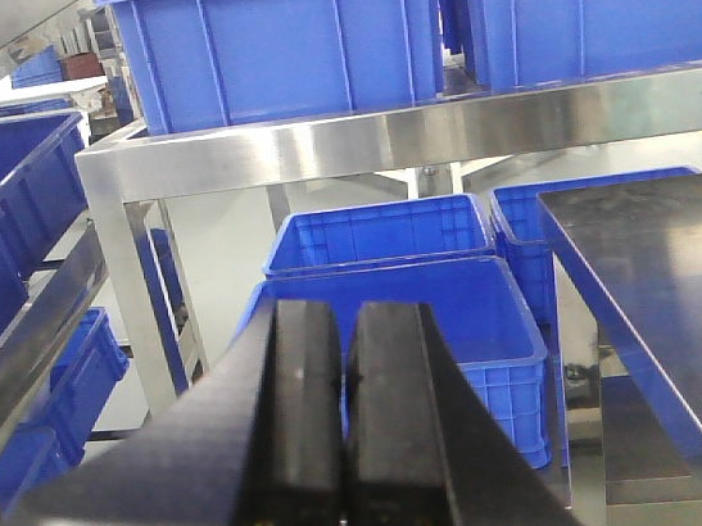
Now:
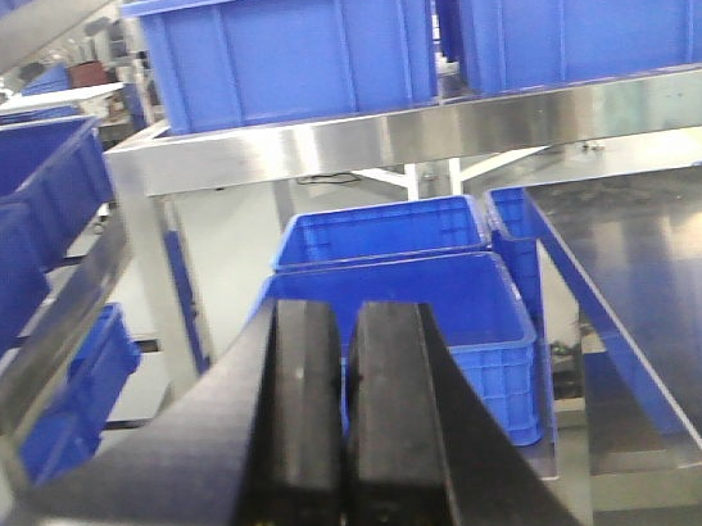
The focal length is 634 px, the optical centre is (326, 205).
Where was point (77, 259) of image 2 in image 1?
[57, 263]
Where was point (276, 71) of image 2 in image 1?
[264, 64]
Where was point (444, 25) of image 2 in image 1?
[450, 12]
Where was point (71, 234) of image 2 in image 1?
[52, 236]
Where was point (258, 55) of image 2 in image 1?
[244, 47]
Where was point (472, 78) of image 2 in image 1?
[481, 73]
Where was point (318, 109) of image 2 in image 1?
[311, 107]
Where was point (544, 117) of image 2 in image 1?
[561, 116]
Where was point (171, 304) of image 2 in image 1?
[150, 319]
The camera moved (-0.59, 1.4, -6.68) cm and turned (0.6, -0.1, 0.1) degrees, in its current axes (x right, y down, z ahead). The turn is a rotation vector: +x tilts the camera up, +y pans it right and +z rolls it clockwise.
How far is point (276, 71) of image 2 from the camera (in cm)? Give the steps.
Match in image 1: (264, 64)
Lens distortion: small
With the camera's turn undone = (264, 64) rotated by (-0.6, 0.1, -0.1) degrees = (265, 71)
Disparity in x = 265 - 276 = -11 px
Pixels from centre = 265 - 326 = -61 px
Depth = (focal length × move right - pixels from centre × move ahead) / disparity = (634 × (-0.59) - (-61) × (-6.68)) / (-11) = (-374.06 - 407.48) / (-11) = -781.54 / (-11) = 71.0 cm
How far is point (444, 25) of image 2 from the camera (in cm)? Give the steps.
Match in image 1: (450, 12)
Lens distortion: small
With the camera's turn undone = (450, 12) rotated by (-0.6, 0.1, -0.1) degrees = (450, 19)
Disparity in x = 450 - 444 = 6 px, too small to triangulate
Depth ≈ 88.8 cm
